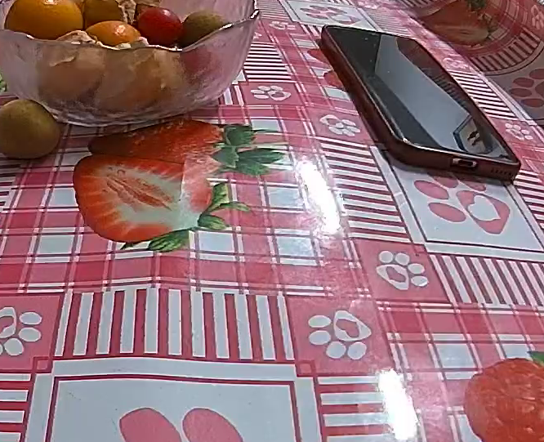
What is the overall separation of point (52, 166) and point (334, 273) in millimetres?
117

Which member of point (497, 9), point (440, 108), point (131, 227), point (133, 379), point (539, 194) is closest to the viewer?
point (133, 379)

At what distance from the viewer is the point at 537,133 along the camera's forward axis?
0.290 meters

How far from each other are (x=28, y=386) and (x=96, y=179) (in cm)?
9.2

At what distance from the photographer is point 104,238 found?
15.9 cm

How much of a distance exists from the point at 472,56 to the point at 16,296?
1.217ft

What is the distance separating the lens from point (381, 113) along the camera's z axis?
24.2 centimetres

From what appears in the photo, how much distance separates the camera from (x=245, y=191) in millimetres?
190

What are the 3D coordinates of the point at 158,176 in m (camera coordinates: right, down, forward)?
(-0.042, -0.018, 0.189)

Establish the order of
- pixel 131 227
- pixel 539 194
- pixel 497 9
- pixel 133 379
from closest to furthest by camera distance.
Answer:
pixel 133 379
pixel 131 227
pixel 539 194
pixel 497 9

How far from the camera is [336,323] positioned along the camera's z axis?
0.149 m

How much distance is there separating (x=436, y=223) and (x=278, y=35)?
194mm

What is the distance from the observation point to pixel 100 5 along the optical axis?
224 millimetres

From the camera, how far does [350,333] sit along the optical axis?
0.147 meters

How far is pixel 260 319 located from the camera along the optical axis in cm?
14.5

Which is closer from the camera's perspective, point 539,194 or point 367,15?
point 539,194

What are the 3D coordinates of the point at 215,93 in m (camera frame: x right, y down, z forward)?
(-0.023, -0.057, 0.219)

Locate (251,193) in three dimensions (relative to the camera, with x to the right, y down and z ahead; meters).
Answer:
(-0.007, -0.010, 0.189)

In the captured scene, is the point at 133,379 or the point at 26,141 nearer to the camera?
the point at 133,379

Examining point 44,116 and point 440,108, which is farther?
point 440,108

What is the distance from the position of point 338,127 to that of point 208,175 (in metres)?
0.079

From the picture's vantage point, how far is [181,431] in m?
0.113

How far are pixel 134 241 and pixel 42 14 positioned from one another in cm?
12.8
